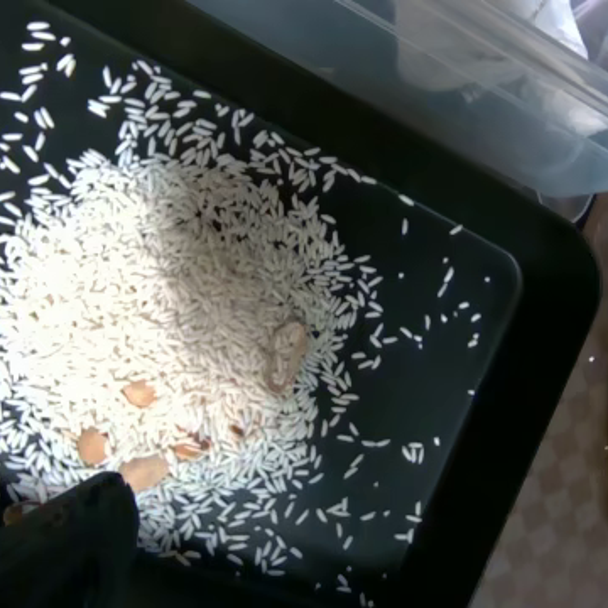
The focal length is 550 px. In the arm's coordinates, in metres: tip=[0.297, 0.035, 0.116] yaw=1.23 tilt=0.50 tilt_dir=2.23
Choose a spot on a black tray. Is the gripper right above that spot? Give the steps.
Black tray: at (296, 102)
Where the gripper would land: (284, 380)
Gap right in the picture ≈ 0.001 m
Gap up in the picture ≈ 0.101 m
Picture right, in the arm's axes = (cos(yaw), sin(yaw)) = (cos(1.23), sin(1.23)) = (0.334, 0.942)
Picture up, in the arm's axes = (-sin(yaw), cos(yaw)) = (-0.942, 0.334)
Move = gap right × picture right + gap up × picture up = 0.001 × (0.334, 0.942) + 0.101 × (-0.942, 0.334) = (-0.095, 0.035) m
Goal = tip + move = (0.297, 0.035) + (-0.095, 0.035) = (0.202, 0.070) m
Length of the move = √((-0.095)² + 0.035²) = 0.101 m
Lined up (within 0.02 m)? 0.101 ≥ 0.02, so no
